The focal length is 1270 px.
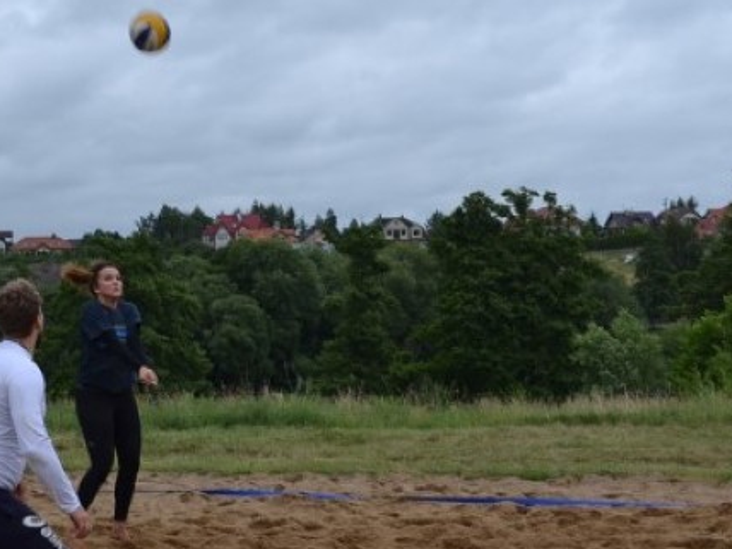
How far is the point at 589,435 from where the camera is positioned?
612 inches

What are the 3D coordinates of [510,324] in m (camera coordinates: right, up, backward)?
(5.71, -1.98, -50.91)

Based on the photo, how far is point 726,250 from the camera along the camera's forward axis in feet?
189

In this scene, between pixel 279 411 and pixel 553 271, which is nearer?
pixel 279 411

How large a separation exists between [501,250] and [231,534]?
145 ft

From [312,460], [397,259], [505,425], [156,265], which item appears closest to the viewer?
[312,460]

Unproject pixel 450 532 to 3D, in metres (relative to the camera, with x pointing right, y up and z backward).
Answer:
(0.59, -1.81, -8.90)

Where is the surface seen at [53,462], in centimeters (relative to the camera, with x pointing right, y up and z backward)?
(-131, -79, -525)

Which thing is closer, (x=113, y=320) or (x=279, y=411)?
(x=113, y=320)

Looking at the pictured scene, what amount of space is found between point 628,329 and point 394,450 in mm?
41481

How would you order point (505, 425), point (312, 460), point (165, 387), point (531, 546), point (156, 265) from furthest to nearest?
point (156, 265)
point (165, 387)
point (505, 425)
point (312, 460)
point (531, 546)

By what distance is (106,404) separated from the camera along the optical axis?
8.56m

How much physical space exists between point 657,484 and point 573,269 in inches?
1640

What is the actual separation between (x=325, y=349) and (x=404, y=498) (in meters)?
51.9

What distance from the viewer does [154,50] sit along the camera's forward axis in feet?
34.3

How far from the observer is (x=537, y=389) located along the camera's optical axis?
49775 mm

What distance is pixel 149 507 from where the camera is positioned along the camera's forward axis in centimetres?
1047

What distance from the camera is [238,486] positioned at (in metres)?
11.6

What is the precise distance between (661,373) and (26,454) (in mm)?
52265

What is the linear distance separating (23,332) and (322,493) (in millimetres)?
5855

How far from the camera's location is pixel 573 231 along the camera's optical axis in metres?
53.8

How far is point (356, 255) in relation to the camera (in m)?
61.6

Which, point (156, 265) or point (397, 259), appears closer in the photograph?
point (156, 265)
